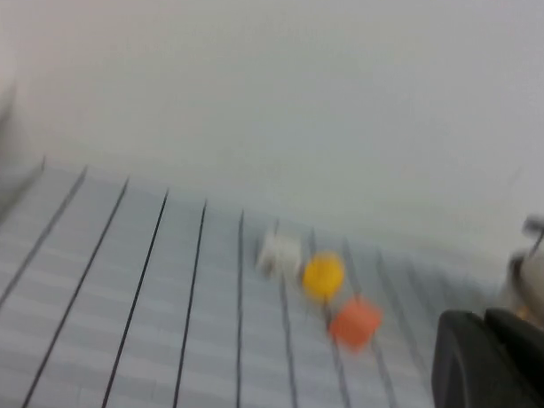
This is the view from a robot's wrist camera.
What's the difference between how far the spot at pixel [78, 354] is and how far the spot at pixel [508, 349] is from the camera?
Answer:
12.0 inches.
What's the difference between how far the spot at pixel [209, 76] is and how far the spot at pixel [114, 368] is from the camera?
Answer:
8.5 inches.
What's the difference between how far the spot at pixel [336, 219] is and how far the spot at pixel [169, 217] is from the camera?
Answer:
3.8 inches.
